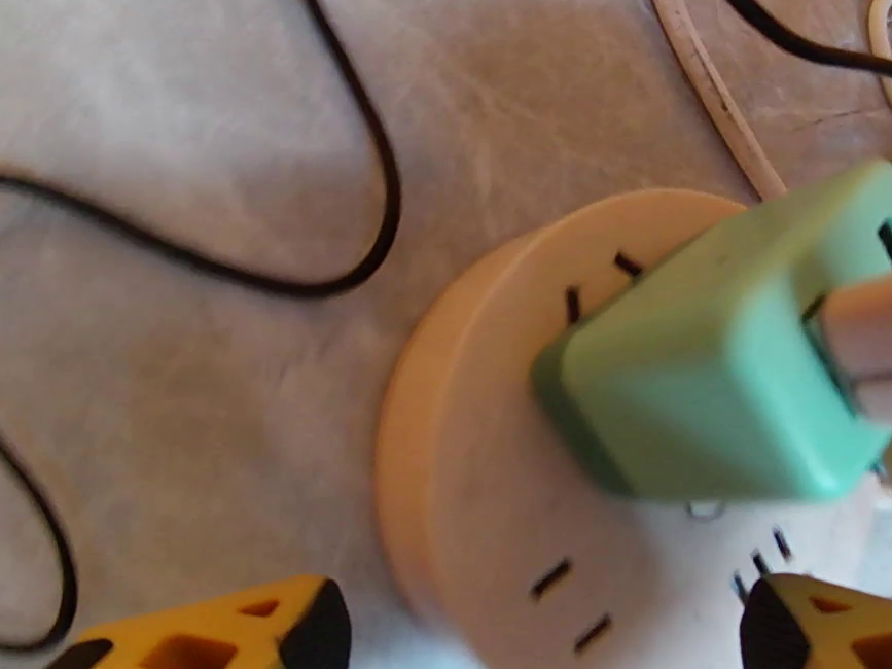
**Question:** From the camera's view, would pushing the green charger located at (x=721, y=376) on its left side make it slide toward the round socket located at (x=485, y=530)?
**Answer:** no

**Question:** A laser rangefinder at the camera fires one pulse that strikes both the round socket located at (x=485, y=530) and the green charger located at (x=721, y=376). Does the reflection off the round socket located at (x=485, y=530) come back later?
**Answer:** yes

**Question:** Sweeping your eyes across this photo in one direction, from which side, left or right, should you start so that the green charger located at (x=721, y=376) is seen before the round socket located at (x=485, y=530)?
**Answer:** right

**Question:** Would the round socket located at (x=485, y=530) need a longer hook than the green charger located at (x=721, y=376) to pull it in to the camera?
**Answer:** yes

